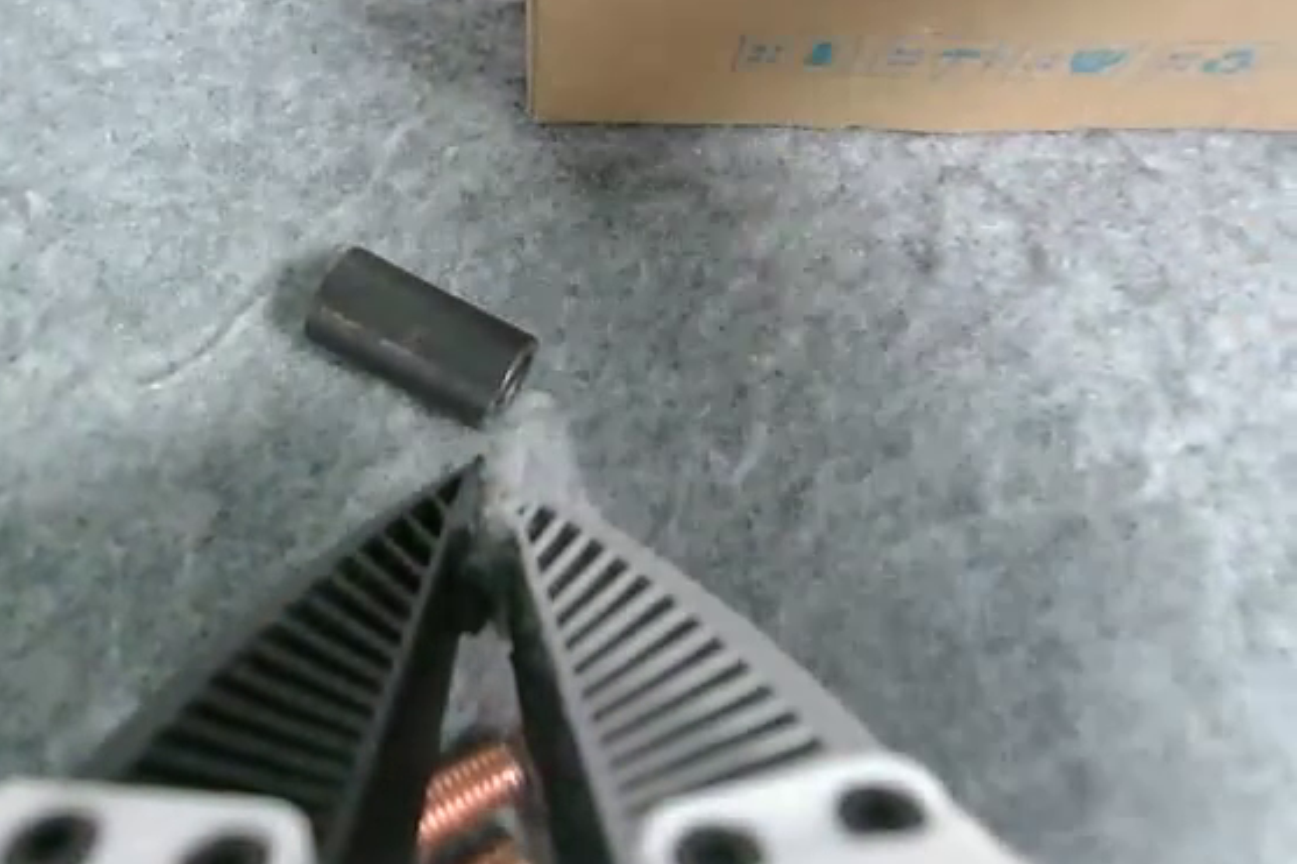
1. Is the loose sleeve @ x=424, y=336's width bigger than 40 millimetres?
No.
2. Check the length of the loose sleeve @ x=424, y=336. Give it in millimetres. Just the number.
35
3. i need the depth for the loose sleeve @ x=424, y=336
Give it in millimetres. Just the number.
162
